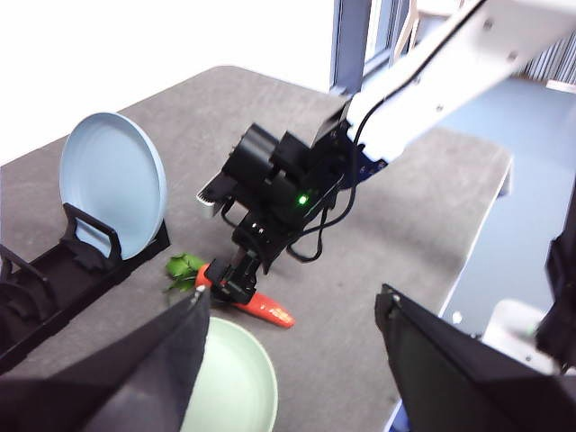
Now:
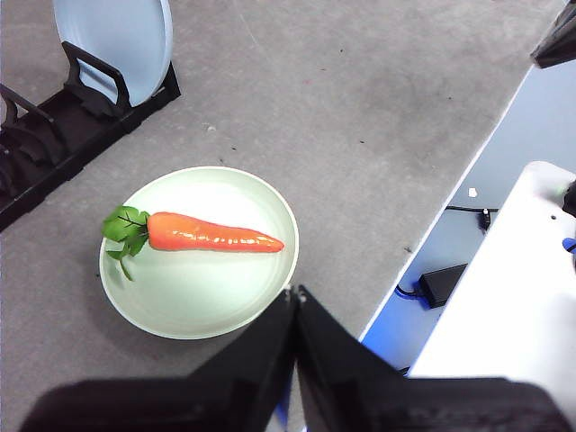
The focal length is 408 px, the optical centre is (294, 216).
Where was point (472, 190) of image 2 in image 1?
[456, 314]
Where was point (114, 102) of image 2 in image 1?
[107, 255]
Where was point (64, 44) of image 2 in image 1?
[64, 205]
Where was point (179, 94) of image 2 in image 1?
[169, 244]
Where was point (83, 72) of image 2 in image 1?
[79, 228]
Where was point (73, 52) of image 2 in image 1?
[72, 212]
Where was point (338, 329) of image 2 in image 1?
on the gripper
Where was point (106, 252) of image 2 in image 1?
hidden
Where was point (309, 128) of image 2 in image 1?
[290, 273]
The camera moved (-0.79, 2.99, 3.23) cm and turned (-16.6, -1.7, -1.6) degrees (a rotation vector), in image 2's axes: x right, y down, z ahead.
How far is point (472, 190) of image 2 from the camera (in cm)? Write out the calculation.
Same point in image 1: (456, 314)
Lens distortion: small
With the camera's turn undone = (456, 314) rotated by (16.6, 1.7, 1.6) degrees = (464, 199)
Disparity in y = 199 − 190 = 9 px, too small to triangulate
Estimated depth ≈ 146.1 cm
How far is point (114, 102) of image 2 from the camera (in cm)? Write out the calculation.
Same point in image 1: (107, 255)
Lens distortion: small
With the camera's turn undone = (107, 255) rotated by (16.6, 1.7, 1.6) degrees = (119, 131)
Disparity in y = 131 − 102 = 29 px
Pixels from centre = 131 − 216 = -85 px
Depth = (focal length × move down − pixels from centre × move ahead) ÷ disparity = (408 × 2.99 − (-85) × 3.23) ÷ 29 = (1219.92 − (-274.55)) ÷ 29 = 1494.47 ÷ 29 = 51.5 cm
